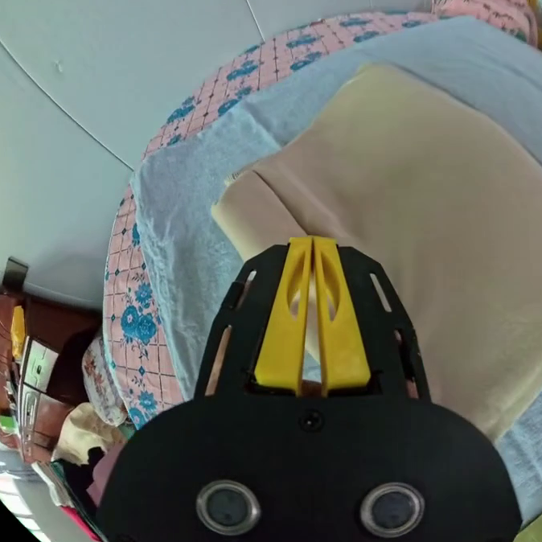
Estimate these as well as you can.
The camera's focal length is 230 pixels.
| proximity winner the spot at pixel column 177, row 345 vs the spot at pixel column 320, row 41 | The spot at pixel column 177, row 345 |
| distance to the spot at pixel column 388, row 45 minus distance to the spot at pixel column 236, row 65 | -19.0 cm |
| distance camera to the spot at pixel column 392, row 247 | 20.1 cm |
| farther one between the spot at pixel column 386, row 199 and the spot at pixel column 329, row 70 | The spot at pixel column 329, row 70 |
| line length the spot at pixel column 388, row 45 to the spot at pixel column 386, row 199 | 48.3 cm |
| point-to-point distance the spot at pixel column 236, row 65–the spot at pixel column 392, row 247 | 69.8 cm |
